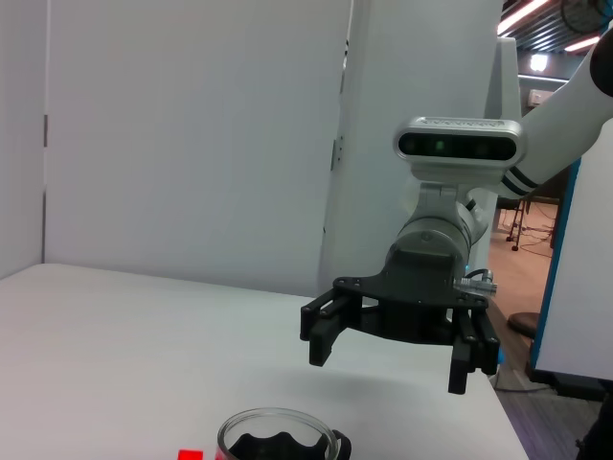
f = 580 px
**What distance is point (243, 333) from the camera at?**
Approximately 65.8cm.

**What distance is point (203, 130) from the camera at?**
Approximately 79.6cm.

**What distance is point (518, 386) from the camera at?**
Approximately 178.4cm.

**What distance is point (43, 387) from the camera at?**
Approximately 49.3cm.

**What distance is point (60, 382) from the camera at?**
Approximately 50.4cm.

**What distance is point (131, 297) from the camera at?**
Approximately 73.6cm.

